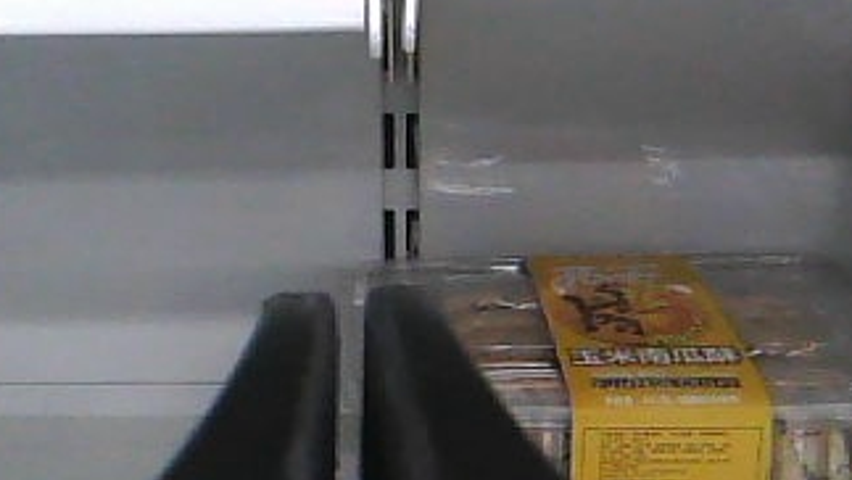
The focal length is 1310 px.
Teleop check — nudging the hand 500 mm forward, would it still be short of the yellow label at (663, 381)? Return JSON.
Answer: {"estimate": false}
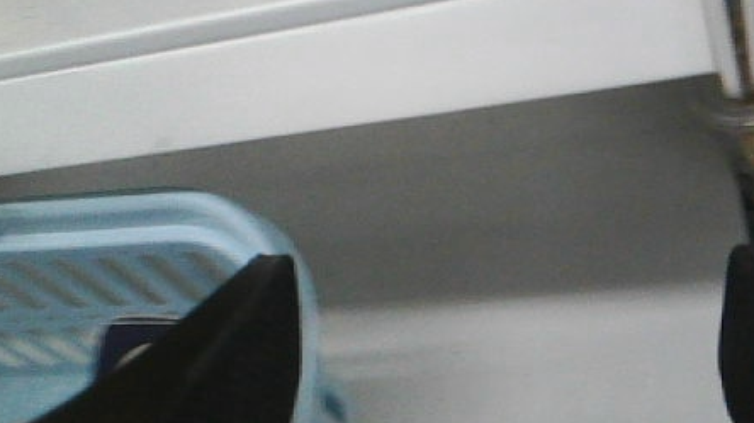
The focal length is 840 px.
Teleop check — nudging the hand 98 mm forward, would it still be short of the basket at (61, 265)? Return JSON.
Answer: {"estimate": true}
